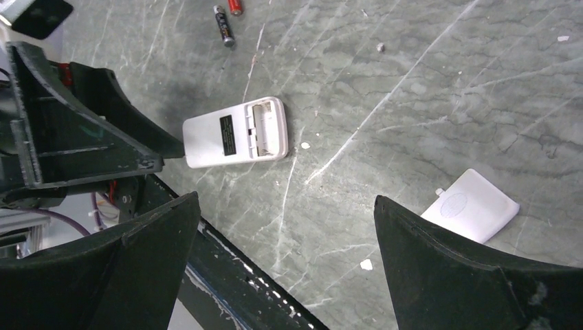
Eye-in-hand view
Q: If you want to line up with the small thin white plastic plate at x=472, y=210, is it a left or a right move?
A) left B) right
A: B
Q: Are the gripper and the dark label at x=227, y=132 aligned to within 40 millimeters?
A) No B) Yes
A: A
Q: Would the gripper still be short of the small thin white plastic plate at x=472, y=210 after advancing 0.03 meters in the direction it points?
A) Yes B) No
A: B
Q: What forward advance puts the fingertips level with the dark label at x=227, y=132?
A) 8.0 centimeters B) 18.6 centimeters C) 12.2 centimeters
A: C
